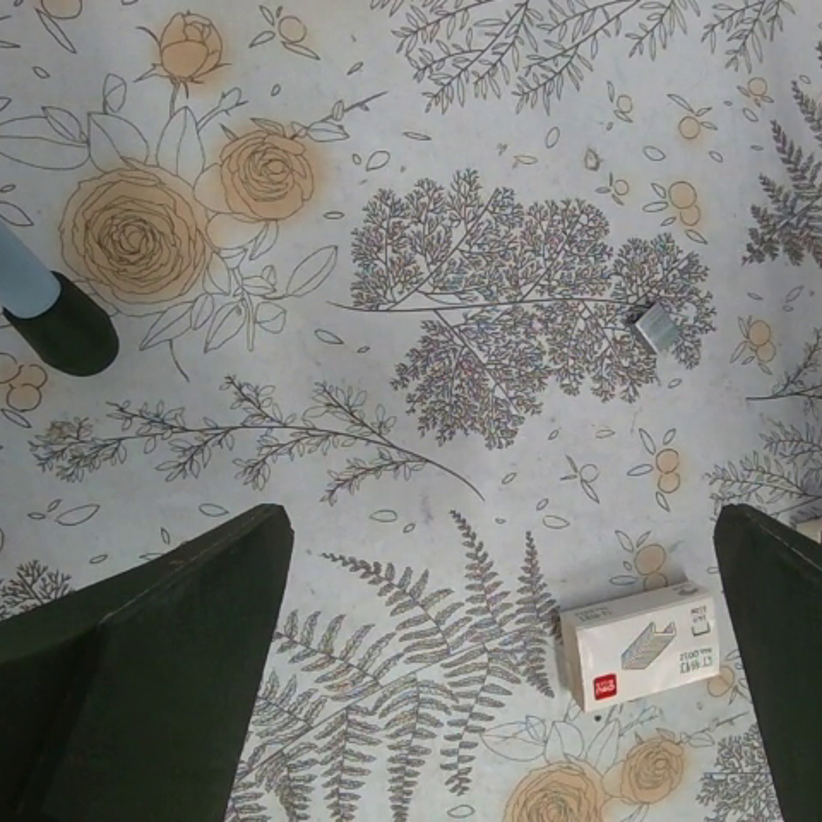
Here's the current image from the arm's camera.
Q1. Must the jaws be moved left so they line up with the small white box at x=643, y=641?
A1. No.

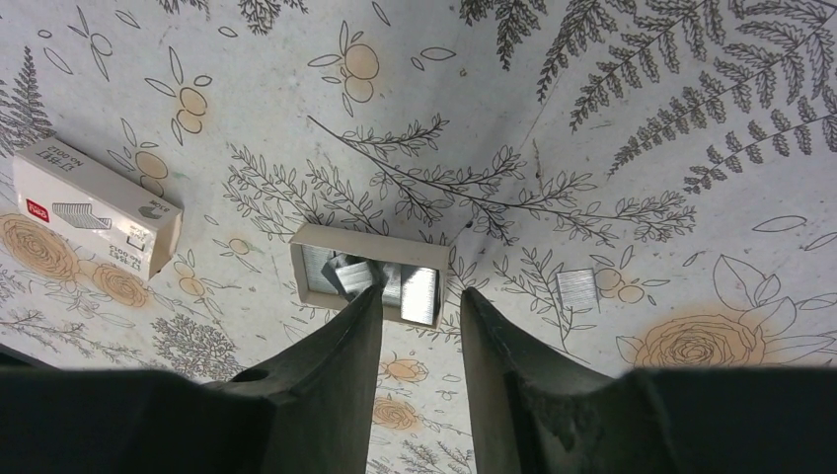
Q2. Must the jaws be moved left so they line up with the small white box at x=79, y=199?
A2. Yes.

